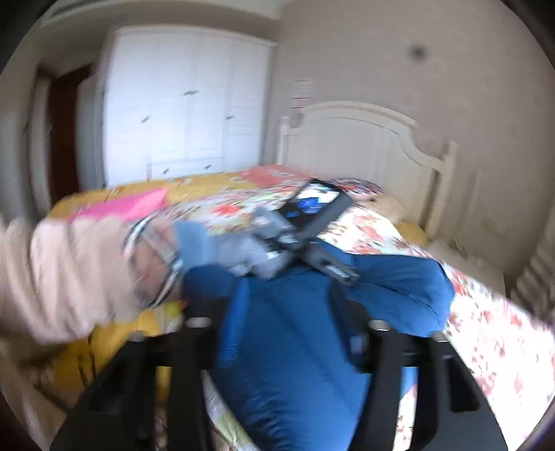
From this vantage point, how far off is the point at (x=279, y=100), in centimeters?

199.1

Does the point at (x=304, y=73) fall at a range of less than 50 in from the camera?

nope

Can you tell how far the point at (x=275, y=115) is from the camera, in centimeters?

207.6

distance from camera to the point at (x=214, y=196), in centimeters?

65.6

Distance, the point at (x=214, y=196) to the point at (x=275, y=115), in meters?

1.823

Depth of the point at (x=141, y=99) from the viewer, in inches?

59.0

